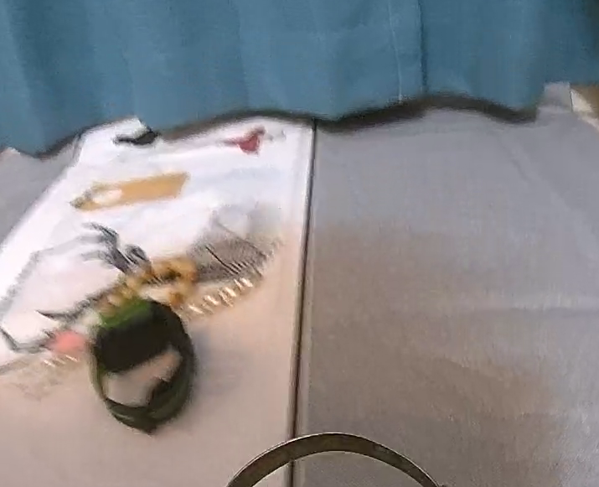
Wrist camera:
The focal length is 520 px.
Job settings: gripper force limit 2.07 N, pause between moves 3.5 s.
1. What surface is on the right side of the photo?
It is a plain grey surface that looks slightly shiny and wrinkled.
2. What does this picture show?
A blurry view of a dark green watch-like band and a string of tan beads on a white printed sheet, with grey material to the right and a blue cloth hanging across the top.
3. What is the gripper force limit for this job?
2.07 N
4. Need the farther of the point near <587, 363> and point <63, 306> from the camera.
The more distant is point <63, 306>.
5. What distance is point <482, 153> from the camera at?
That's 48.9 centimetres.
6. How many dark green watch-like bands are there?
Just one
7. Estimate the camera's range to point <268, 116>.
It's 63.7 centimetres away.
